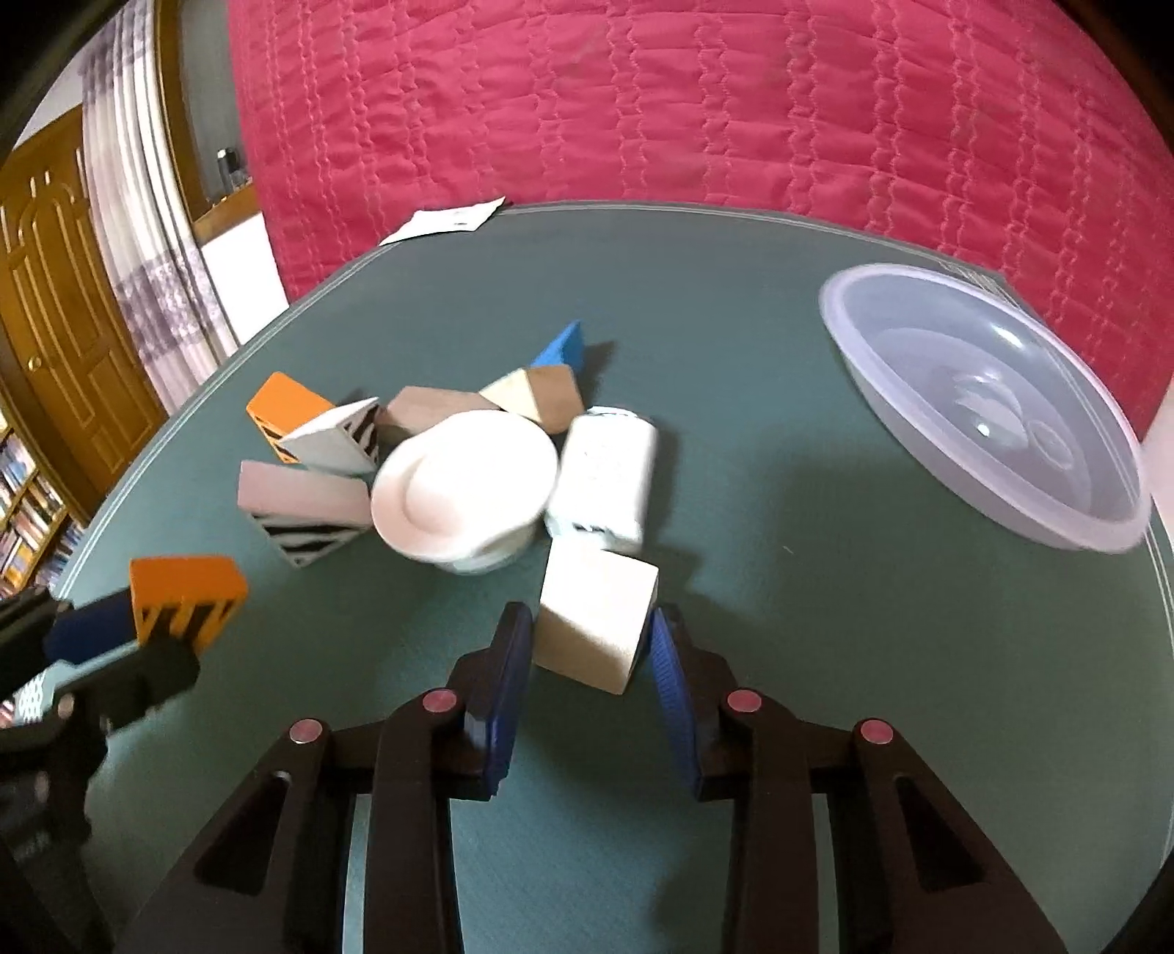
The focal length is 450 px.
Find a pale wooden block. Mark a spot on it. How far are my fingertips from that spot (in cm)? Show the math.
Where the fingertips would meet: pixel (593, 621), depth ≈ 12.9 cm
Pale wooden block: pixel (595, 624), depth ≈ 11.7 cm
Ahead = object depth − fingertip depth = 11.7 − 12.9 = -1.2 cm
Right of the fingertips ≈ 0.0 cm
Down from the fingertips ≈ -0.3 cm
Straight-line distance = √(ahead² + right² + down²) = √((-1.2)² + 0.0² + (-0.3)²) = 1.2 cm
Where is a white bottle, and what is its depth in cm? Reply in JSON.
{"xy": [606, 474], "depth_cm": 14.5}
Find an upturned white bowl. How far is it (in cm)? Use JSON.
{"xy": [463, 492], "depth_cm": 14.4}
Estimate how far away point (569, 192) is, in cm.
46.8
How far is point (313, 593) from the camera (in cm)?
14.8
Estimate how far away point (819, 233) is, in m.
0.358
